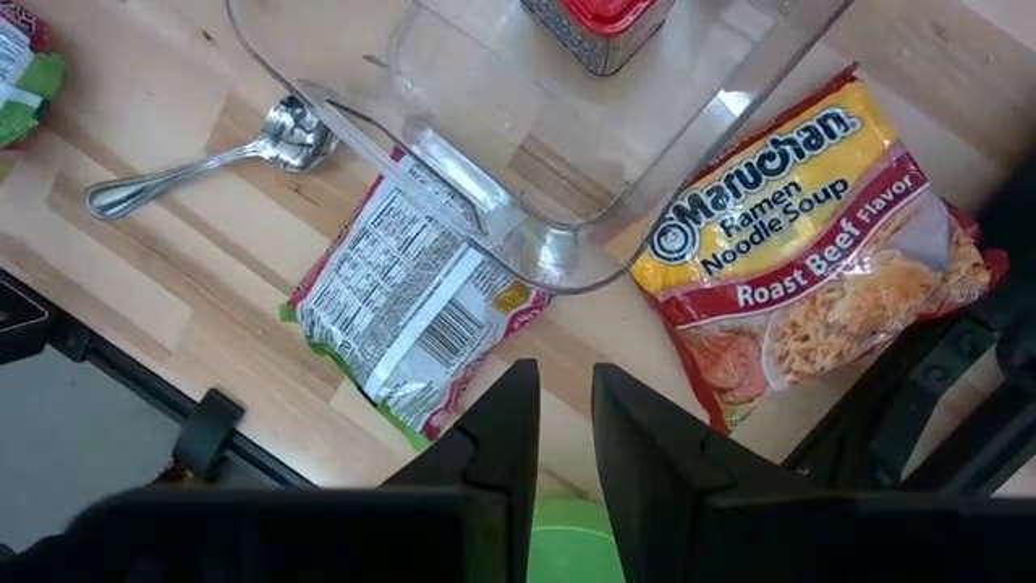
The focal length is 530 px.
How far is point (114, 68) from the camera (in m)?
0.296
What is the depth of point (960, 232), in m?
0.216
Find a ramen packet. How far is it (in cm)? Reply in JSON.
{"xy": [815, 251], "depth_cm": 23.1}
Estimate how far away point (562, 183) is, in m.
0.275
